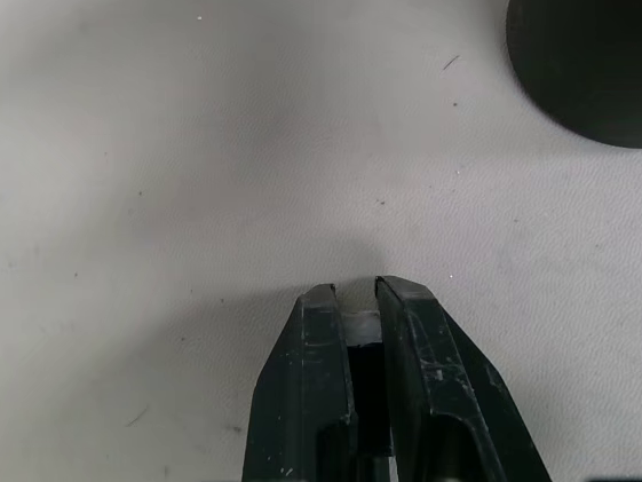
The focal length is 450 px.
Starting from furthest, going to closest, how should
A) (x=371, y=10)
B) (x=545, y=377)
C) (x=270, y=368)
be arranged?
(x=371, y=10) > (x=545, y=377) > (x=270, y=368)

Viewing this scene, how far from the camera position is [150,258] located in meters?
0.114

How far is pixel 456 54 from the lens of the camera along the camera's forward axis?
12.0 cm

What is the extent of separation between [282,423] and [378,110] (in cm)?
8.5

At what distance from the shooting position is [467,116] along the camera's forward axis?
0.116m

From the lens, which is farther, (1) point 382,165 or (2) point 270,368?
(1) point 382,165

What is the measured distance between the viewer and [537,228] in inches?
4.26

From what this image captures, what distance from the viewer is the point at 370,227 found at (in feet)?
0.367

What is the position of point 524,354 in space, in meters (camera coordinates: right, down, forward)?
(0.046, 0.026, 0.102)

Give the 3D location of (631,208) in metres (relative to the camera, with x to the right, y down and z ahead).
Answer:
(0.074, -0.008, 0.107)

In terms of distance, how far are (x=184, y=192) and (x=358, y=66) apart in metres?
0.057

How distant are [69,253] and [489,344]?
4.26 inches

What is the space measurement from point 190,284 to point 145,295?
0.039ft

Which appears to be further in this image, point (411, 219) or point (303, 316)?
point (411, 219)

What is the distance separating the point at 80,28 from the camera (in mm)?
135

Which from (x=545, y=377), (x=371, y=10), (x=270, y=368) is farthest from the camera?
(x=371, y=10)

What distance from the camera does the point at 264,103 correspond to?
121 mm

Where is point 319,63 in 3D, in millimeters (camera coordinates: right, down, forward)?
(0, -48, 123)

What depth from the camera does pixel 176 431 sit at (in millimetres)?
103

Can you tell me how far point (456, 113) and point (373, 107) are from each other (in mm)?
21

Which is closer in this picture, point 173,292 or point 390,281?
point 390,281

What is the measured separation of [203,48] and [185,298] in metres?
0.071

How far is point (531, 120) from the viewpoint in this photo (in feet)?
0.375
